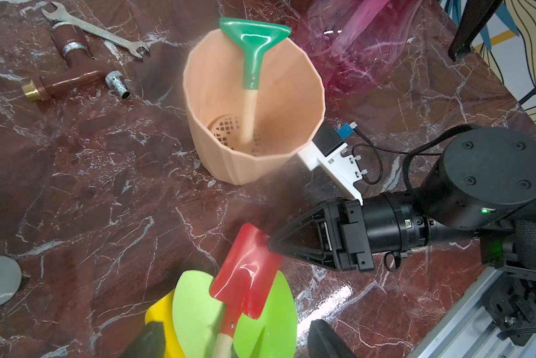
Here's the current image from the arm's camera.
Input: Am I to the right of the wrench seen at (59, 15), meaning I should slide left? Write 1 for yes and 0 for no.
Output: 1
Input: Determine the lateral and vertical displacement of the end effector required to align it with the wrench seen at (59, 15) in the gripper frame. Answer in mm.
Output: left by 245 mm, up by 142 mm
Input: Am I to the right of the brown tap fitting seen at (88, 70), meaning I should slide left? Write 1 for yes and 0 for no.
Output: 1
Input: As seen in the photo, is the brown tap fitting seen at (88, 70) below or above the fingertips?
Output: above
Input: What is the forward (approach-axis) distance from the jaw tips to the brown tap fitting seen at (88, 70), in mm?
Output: 279 mm
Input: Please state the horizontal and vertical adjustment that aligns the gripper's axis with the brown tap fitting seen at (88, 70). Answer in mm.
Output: left by 187 mm, up by 78 mm
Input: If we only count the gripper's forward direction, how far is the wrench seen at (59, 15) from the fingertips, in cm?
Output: 34.4 cm
